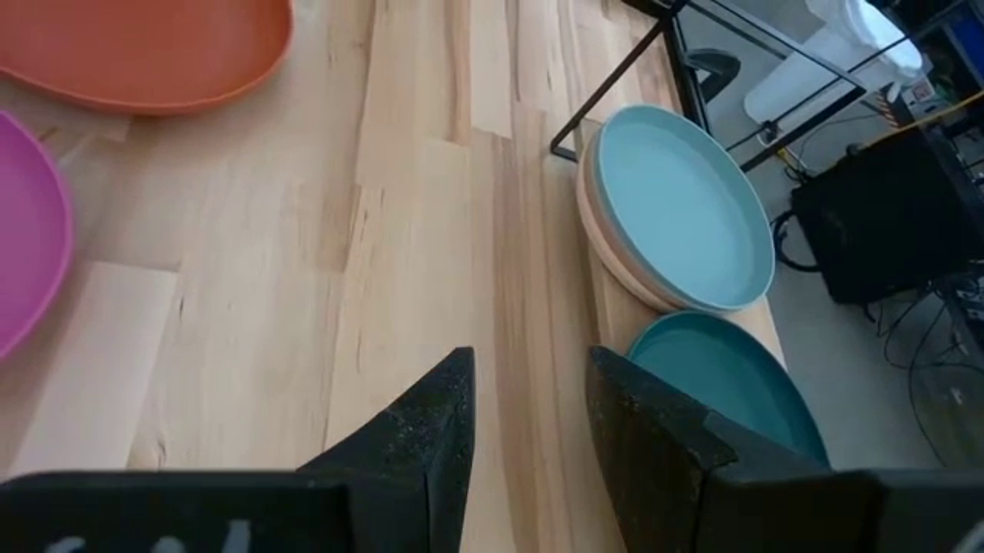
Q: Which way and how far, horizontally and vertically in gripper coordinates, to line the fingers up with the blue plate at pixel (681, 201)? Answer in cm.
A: right by 16.4 cm and down by 3.6 cm
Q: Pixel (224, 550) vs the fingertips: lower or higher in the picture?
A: lower
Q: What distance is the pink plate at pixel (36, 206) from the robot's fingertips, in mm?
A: 293 mm
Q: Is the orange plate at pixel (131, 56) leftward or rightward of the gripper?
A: left
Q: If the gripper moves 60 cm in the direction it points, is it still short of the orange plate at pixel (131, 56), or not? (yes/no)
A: no
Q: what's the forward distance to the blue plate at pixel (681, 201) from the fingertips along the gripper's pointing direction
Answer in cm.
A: 35.2 cm
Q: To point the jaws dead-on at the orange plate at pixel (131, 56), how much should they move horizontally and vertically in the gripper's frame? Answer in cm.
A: left by 24.5 cm and up by 8.0 cm
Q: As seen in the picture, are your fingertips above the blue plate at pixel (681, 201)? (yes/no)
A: no
